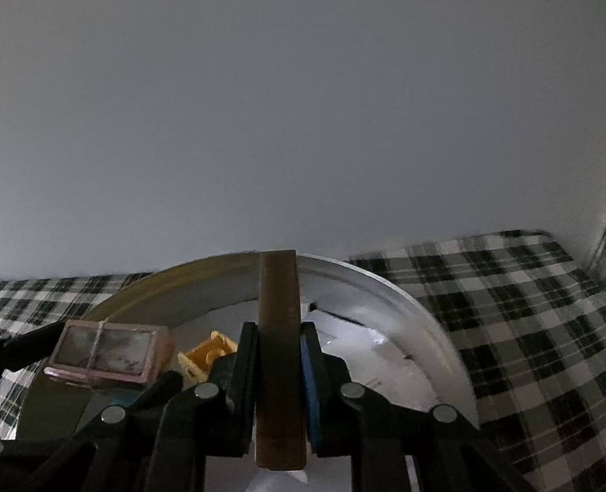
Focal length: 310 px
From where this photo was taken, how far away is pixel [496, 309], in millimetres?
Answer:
Maybe 243 millimetres.
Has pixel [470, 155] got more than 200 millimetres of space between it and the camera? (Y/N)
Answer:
Y
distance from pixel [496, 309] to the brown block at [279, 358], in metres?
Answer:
They're about 0.236 metres apart.
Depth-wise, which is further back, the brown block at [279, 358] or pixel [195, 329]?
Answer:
Pixel [195, 329].
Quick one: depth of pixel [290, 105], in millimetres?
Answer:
265 millimetres from the camera.
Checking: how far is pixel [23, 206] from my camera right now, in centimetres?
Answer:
The camera is 30.4 centimetres from pixel [23, 206].
